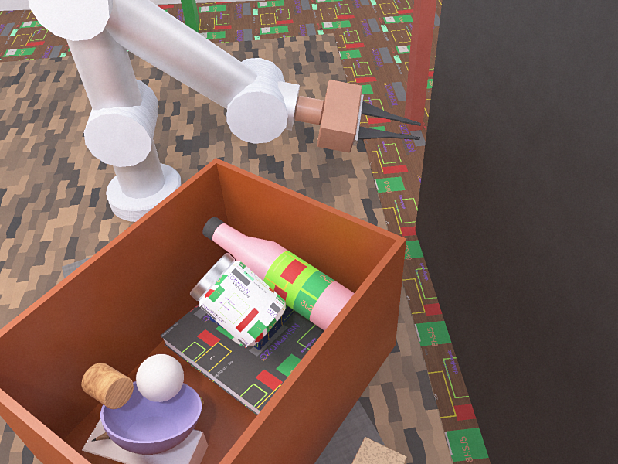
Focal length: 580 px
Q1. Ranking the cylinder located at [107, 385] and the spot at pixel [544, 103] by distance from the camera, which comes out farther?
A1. spot at pixel [544, 103]

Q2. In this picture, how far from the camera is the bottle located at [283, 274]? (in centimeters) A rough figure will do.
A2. 73

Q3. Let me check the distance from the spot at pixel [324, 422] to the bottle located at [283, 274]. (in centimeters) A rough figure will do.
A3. 18

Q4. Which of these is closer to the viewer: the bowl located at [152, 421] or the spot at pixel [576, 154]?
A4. bowl located at [152, 421]

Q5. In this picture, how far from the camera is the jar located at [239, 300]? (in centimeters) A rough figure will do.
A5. 67

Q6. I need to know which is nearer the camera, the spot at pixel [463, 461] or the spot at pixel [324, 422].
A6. spot at pixel [324, 422]

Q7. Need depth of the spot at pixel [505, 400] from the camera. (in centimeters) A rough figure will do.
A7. 135

